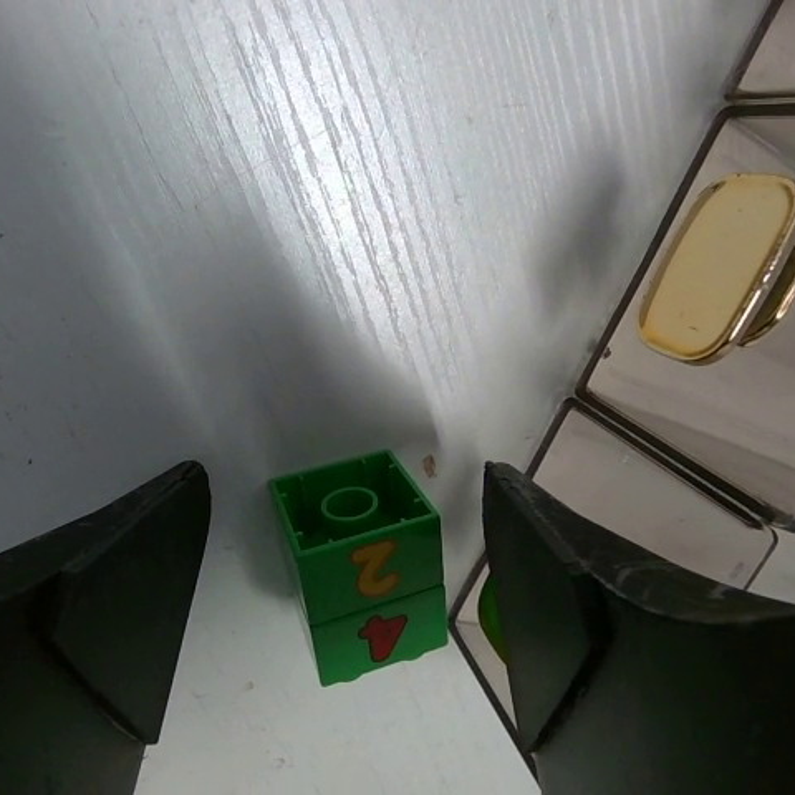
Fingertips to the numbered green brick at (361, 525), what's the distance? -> Estimated at 18 mm.
